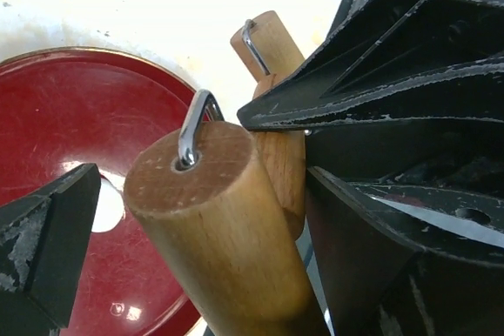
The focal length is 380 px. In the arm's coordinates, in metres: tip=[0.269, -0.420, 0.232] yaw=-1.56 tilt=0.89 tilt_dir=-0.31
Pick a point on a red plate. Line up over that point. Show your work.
Red plate: pixel (67, 107)
Spot straight below the gripper: (197, 176)
Error right in the image ≈ -0.042 m
Error up in the image ≈ 0.029 m
Image right, in the arm's axes = (cos(yaw), sin(yaw)) = (cos(-1.56), sin(-1.56)) = (0.011, -1.000)
Image up, in the arm's axes = (-sin(yaw), cos(yaw)) = (1.000, 0.011)
Move = error right * image right + error up * image up = -0.042 * (0.011, -1.000) + 0.029 * (1.000, 0.011) = (0.029, 0.042) m
New position = tip + move = (0.269, -0.420) + (0.029, 0.042) = (0.298, -0.378) m
Distance to move = sqrt(0.029^2 + 0.042^2) = 0.051 m
Lined up before moving (within 0.02 m)? 0.051 >= 0.02, so no
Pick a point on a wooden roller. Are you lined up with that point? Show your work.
Wooden roller: pixel (205, 210)
Spot straight below the gripper: (197, 176)
Error right in the image ≈ -0.021 m (as if seen from straight overhead; perspective puts the point's pixel right of the landing spot)
Error up in the image ≈ 0.003 m
Image right, in the arm's axes = (cos(yaw), sin(yaw)) = (cos(-1.56), sin(-1.56)) = (0.011, -1.000)
Image up, in the arm's axes = (-sin(yaw), cos(yaw)) = (1.000, 0.011)
Move = error right * image right + error up * image up = -0.021 * (0.011, -1.000) + 0.003 * (1.000, 0.011) = (0.003, 0.021) m
New position = tip + move = (0.269, -0.420) + (0.003, 0.021) = (0.272, -0.399) m
Distance to move = sqrt(0.003^2 + 0.021^2) = 0.021 m
Lined up (within 0.02 m)? 0.021 >= 0.02, so no
